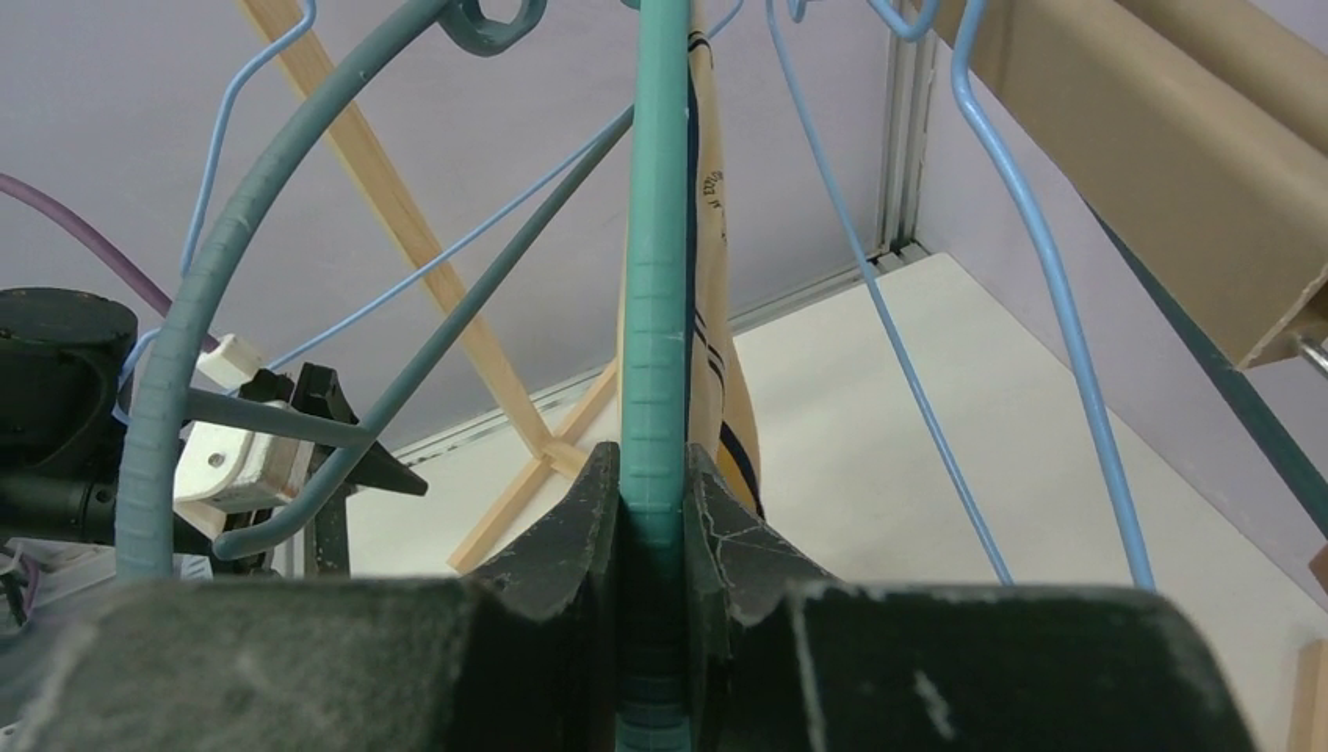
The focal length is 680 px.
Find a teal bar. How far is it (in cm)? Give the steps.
Position in the image: (652, 619)
Opposite edges: (622, 375), (685, 375)
Size in the image = 685 - 622 = 63 px
Real size: about 1.0 cm
Distance from the camera = focal length * real size / size in the image = 680 * 1.0 / 63 = 10.8 cm
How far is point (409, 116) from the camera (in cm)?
53.2
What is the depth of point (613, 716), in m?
0.10
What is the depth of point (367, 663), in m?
0.03
